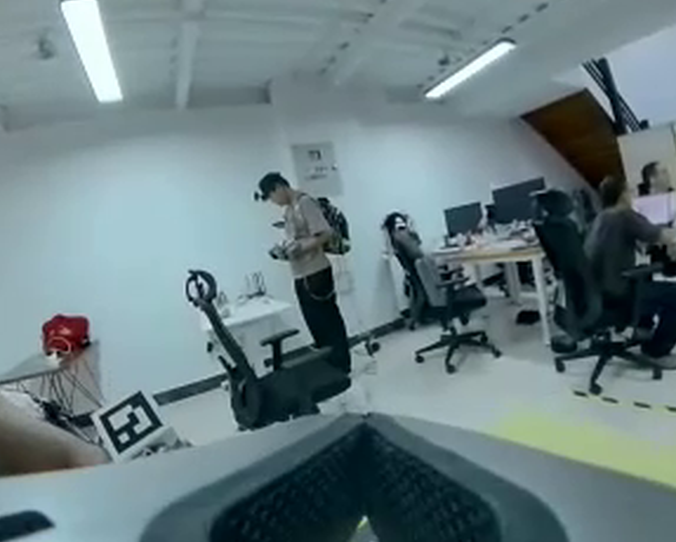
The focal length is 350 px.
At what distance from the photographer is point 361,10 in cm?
247.2

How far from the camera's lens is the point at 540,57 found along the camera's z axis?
324.5cm

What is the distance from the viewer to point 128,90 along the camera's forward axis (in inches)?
114.37

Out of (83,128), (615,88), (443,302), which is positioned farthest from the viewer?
(615,88)

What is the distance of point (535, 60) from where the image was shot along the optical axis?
129.80 inches

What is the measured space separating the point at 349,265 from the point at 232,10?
255.6 centimetres

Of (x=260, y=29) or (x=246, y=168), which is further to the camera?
(x=246, y=168)

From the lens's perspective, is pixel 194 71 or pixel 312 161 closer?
pixel 194 71

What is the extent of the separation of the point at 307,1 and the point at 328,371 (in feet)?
8.421

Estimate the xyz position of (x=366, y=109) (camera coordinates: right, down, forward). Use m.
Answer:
(0.318, -1.885, 3.889)

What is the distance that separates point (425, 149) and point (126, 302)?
3717 mm

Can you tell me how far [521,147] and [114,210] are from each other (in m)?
5.497

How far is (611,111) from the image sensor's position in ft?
14.972

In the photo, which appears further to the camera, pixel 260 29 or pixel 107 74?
pixel 260 29

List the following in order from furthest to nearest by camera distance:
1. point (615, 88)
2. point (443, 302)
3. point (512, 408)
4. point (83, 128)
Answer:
point (615, 88) → point (83, 128) → point (443, 302) → point (512, 408)

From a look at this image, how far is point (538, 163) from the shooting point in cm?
507.4

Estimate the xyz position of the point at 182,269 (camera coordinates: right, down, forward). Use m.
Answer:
(-1.446, -0.001, 3.184)

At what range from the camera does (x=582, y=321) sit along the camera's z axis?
1613 mm

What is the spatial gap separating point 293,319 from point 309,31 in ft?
8.698

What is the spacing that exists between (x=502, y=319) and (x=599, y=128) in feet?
13.614

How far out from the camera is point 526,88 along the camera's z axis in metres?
3.790

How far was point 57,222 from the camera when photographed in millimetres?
2758

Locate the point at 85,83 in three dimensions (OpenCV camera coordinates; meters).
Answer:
(-2.238, -1.598, 2.536)
